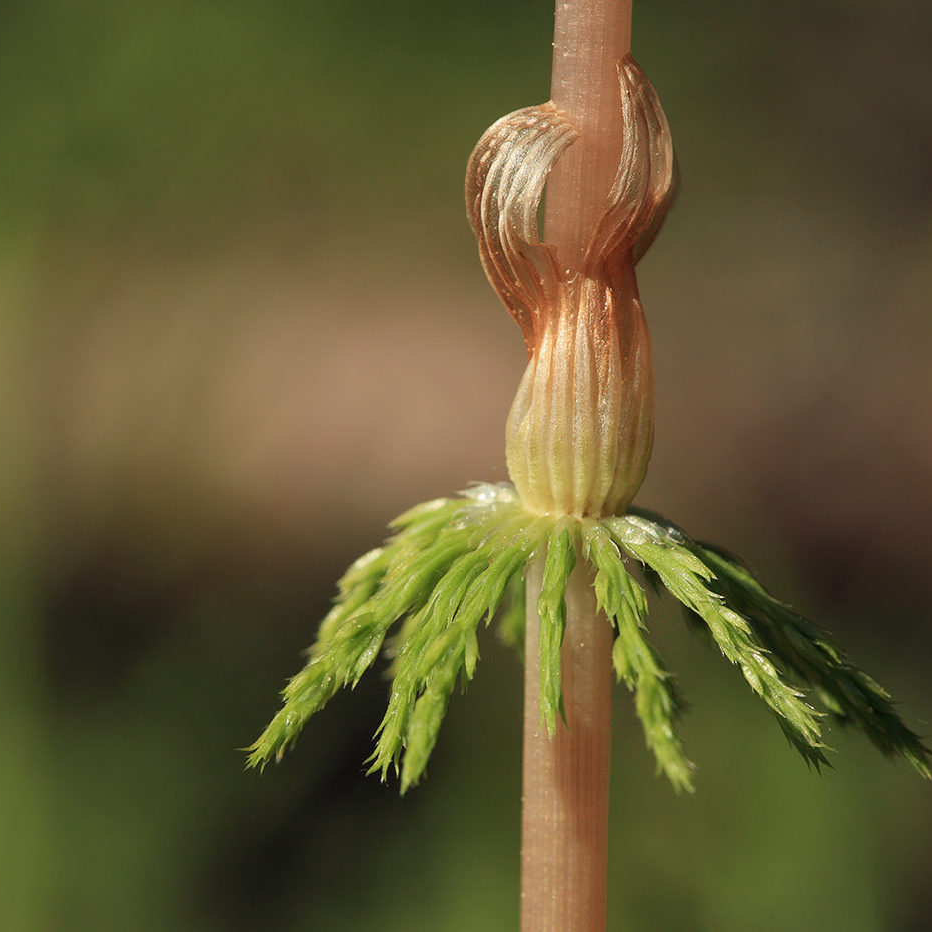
From where the picture was taken, the curled sheath tip at (573, 308) is about eight centimetres away.
The camera sees the green plant segment at (483, 585) at a depth of eight centimetres.
Along the camera's viewing axis, the surface at (573, 116) is eight centimetres out.
The surface at (595, 319) and the surface at (590, 104) sit about one centimetre from each other.
From the look of it, the surface at (590, 104) is eight centimetres from the camera.
The surface at (512, 177) has a depth from the camera of eight centimetres.
The depth of the surface at (595, 319) is eight centimetres.
